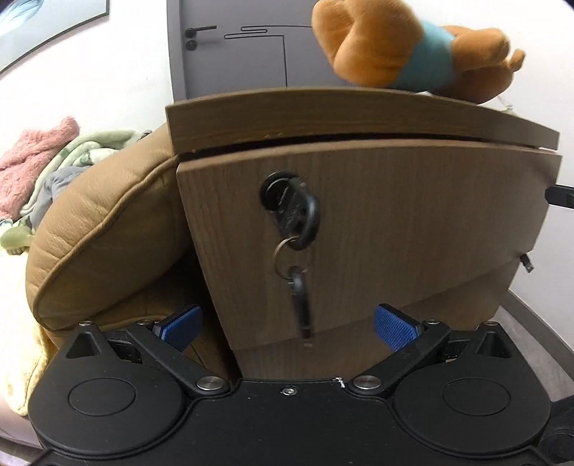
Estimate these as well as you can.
<question>Say the depth of pixel (x=444, y=222).</question>
<answer>Pixel (x=444, y=222) has a depth from the camera of 167 millimeters.</answer>
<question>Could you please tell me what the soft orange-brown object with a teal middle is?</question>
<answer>A stuffed toy</answer>
<question>How far from the camera would you say the tan leather cushion at (x=104, y=236) is?</question>
<answer>From the look of it, the tan leather cushion at (x=104, y=236) is 108 millimeters from the camera.</answer>
<question>Report the point-to-point distance between pixel (x=413, y=75) and pixel (x=480, y=423).</question>
<answer>The vector from pixel (x=413, y=75) to pixel (x=480, y=423) has a length of 176 millimeters.</answer>
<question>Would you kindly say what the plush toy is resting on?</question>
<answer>The plush toy is on top of the brown wooden cabinet.</answer>
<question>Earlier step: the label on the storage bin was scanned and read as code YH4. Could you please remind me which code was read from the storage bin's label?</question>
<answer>YH4</answer>
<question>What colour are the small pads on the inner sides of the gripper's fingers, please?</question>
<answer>The pads are blue.</answer>
<question>Could you estimate how far the spot at (x=296, y=211) is from the camera?</question>
<answer>From where the picture was taken, the spot at (x=296, y=211) is about 110 millimeters away.</answer>
